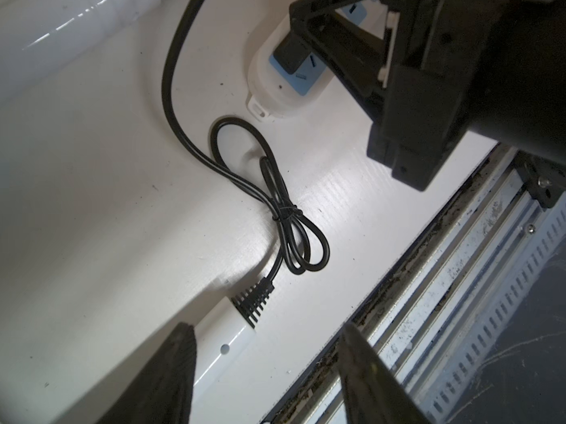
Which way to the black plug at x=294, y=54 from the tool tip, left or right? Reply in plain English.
To grasp the black plug at x=294, y=54, the jaws have to slide right.
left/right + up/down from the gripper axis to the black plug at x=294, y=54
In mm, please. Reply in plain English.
To center the black plug at x=294, y=54 on the tool axis, the gripper moves 19 mm to the right and 78 mm up.
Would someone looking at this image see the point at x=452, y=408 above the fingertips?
No.
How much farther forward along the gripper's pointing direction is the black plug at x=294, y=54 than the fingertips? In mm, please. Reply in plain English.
The along-axis distance from the fingertips to the black plug at x=294, y=54 works out to 137 mm.
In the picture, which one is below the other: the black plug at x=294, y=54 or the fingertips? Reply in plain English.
The fingertips appear below the black plug at x=294, y=54 in the picture.
